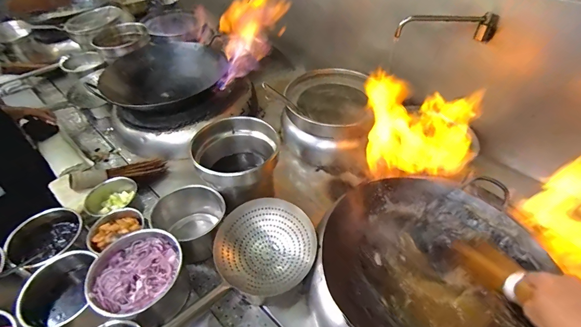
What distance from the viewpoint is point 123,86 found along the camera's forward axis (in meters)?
0.98

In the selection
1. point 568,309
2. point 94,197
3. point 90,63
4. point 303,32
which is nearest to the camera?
point 568,309

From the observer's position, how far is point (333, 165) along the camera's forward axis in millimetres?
927

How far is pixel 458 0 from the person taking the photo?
0.81m

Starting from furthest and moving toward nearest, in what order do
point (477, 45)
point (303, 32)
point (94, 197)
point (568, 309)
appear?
point (303, 32), point (477, 45), point (94, 197), point (568, 309)

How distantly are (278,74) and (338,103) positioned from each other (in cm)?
35.7

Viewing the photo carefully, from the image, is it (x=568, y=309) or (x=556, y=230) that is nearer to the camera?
(x=568, y=309)

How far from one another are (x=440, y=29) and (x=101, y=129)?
1109 mm

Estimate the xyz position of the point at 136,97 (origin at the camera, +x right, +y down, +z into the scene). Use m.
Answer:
(-0.515, -0.220, 1.006)

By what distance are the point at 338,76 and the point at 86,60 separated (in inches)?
37.30

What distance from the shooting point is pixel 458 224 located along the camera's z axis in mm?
649

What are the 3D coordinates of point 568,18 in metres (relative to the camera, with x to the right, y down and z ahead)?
(0.628, -0.327, 0.680)

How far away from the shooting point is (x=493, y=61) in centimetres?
82.9

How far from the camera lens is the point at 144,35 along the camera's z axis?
44.32 inches

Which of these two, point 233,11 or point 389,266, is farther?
point 233,11

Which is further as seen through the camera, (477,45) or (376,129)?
(477,45)

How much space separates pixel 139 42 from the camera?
1.09 meters

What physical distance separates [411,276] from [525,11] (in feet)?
2.26

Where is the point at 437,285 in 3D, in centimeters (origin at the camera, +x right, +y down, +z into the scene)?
(28.4, 23.6, 58.2)

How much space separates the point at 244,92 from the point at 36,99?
0.73 m

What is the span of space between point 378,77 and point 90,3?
1.37m

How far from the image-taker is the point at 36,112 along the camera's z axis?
84.7cm

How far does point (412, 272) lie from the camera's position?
605 millimetres
